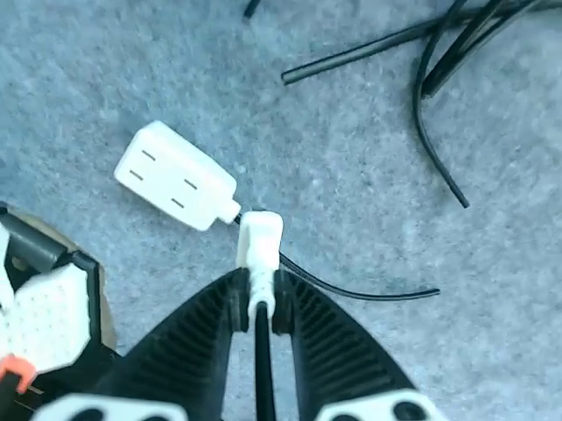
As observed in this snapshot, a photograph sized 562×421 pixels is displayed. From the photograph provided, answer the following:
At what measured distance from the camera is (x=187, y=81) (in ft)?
0.586

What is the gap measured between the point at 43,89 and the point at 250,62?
95 mm

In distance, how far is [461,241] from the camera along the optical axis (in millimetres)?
211

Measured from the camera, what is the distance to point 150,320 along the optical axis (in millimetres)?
234

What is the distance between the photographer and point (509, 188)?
7.85 inches

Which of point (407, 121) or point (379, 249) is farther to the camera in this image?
point (379, 249)

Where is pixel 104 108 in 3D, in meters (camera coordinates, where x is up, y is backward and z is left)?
(0.048, -0.183, 0.085)

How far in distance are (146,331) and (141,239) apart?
0.206 ft

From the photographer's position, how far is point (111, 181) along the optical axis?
19.8 centimetres

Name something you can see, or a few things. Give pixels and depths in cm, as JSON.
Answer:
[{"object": "white plug", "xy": [261, 238], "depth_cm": 14.0}, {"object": "outlet socket", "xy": [176, 175], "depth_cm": 17.8}]

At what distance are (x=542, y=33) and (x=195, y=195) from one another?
168 millimetres

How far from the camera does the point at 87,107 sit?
0.183 meters

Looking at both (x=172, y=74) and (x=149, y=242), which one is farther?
(x=149, y=242)

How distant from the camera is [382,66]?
0.176 m

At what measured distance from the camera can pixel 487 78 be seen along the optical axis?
0.179 metres

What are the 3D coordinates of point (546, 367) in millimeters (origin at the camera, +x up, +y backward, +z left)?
(-100, -251, -163)

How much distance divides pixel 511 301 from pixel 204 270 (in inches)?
6.90

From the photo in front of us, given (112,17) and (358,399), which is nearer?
(358,399)
